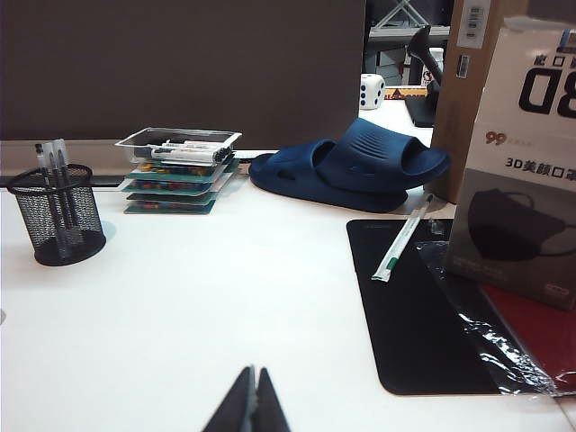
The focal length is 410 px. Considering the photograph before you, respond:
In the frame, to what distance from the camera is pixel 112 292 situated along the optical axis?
44.9 centimetres

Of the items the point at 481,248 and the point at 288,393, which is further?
the point at 481,248

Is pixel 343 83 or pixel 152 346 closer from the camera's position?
pixel 152 346

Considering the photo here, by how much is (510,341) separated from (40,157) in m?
0.562

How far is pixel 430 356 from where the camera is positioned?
1.184ft

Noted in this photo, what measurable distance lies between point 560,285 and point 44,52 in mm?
843

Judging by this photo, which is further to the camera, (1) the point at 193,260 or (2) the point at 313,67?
(2) the point at 313,67

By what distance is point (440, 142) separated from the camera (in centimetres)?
62.4

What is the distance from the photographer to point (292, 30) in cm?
69.9

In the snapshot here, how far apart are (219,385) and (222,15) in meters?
0.594

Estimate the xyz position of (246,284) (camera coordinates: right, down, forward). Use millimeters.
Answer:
(-53, 78, 457)

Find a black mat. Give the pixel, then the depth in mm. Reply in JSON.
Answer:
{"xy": [423, 307], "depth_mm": 416}

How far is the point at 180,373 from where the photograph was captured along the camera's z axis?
0.351 m

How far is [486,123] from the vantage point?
1.236 ft

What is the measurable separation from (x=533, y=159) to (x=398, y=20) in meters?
4.084

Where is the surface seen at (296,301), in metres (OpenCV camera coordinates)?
(0.004, 0.092, 0.431)

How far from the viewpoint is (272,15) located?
689mm

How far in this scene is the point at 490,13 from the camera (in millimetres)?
510
